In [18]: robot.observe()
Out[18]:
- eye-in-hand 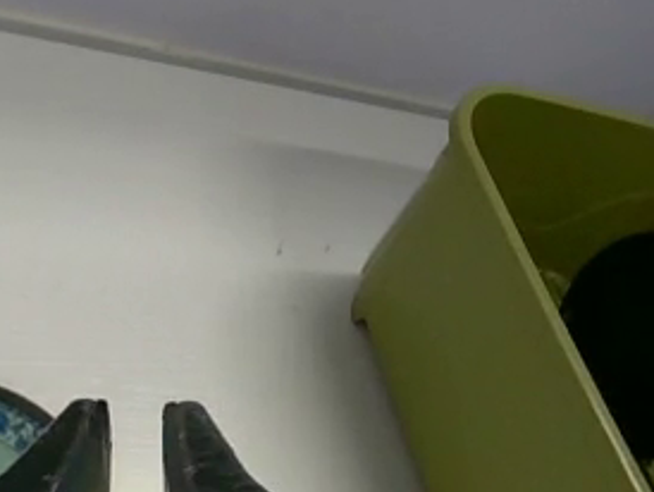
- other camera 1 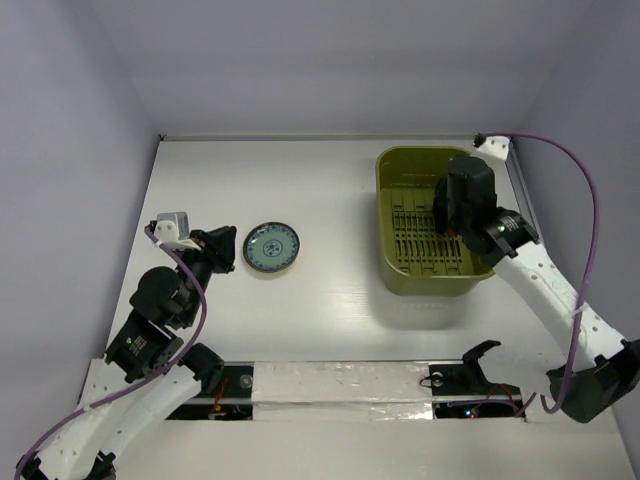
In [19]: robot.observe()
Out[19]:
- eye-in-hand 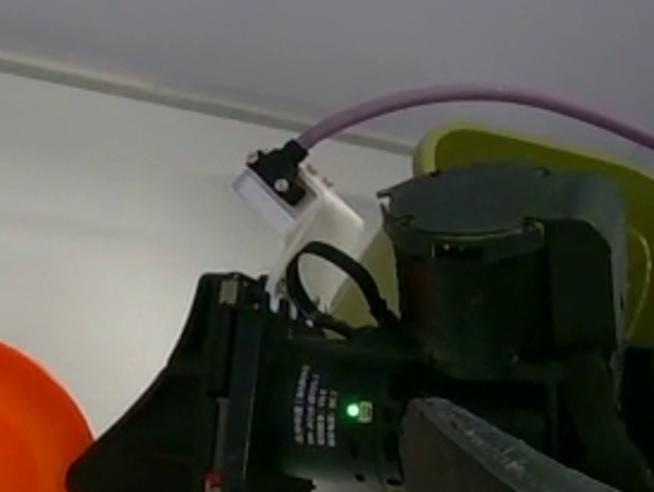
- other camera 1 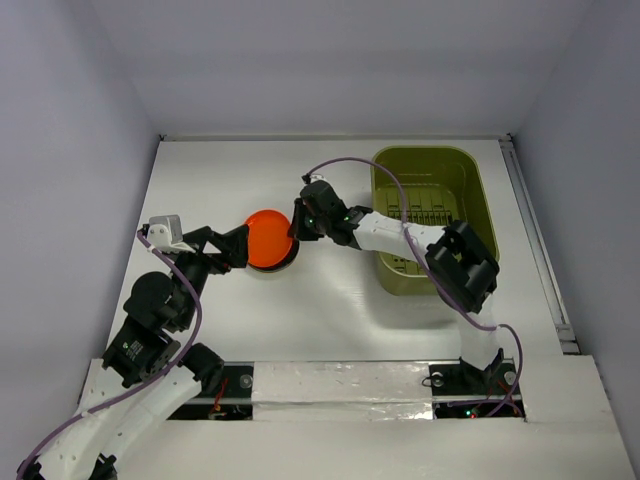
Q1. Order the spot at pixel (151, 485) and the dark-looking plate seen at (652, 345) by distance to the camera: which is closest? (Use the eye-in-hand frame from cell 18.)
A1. the spot at pixel (151, 485)

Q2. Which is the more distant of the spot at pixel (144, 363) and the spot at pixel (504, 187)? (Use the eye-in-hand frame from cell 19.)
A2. the spot at pixel (144, 363)

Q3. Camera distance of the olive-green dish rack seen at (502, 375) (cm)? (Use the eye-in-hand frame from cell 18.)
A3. about 51 cm

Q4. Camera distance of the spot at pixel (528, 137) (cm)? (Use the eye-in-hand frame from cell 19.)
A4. about 67 cm

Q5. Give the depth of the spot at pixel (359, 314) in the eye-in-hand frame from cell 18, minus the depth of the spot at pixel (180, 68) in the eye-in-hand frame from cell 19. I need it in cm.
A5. -16 cm

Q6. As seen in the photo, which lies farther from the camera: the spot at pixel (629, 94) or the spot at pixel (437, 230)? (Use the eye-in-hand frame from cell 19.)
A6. the spot at pixel (629, 94)

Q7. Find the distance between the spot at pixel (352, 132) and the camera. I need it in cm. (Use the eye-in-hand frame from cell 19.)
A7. about 91 cm

